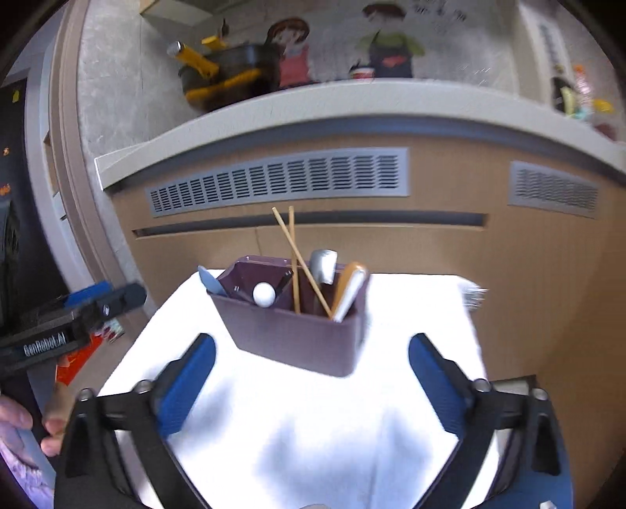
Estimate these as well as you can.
Estimate the distance from the camera to pixel <456, 277>.
Options: 394 millimeters | 134 millimeters | 275 millimeters | 192 millimeters
=> 394 millimeters
If I'm looking through this camera, how far away is pixel <306, 69>?
Options: 1116 millimeters | 703 millimeters | 1771 millimeters
=> 703 millimeters
Ranking pixel <444, 169> and pixel <262, 424> by distance from the camera, which comes out farther?
Options: pixel <444, 169> | pixel <262, 424>
=> pixel <444, 169>
